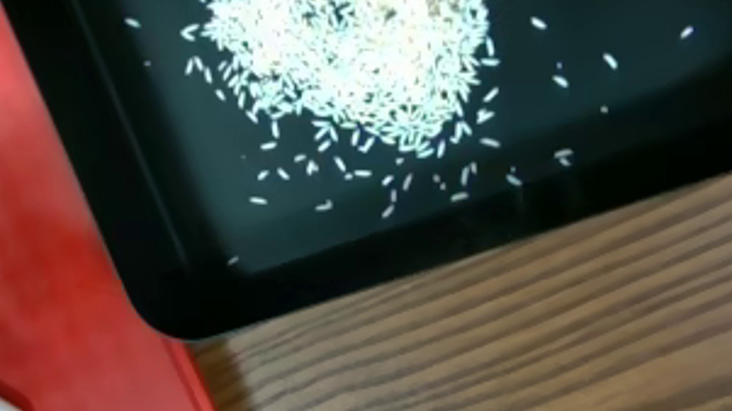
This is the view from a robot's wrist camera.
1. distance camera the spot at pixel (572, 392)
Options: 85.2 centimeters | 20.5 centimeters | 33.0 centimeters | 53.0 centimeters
33.0 centimeters
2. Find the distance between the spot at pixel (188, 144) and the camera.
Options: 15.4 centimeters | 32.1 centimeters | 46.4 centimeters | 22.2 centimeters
32.1 centimeters
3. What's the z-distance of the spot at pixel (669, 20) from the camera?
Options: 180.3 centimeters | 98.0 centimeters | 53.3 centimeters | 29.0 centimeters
29.0 centimeters
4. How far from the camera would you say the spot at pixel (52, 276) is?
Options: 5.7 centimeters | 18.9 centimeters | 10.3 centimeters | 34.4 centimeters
34.4 centimeters
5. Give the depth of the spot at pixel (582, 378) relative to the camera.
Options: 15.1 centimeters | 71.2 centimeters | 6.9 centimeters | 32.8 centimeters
32.8 centimeters
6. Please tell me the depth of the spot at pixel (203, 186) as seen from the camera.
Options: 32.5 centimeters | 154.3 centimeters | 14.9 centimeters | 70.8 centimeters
32.5 centimeters
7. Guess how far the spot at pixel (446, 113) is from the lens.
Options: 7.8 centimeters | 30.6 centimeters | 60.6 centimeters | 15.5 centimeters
30.6 centimeters
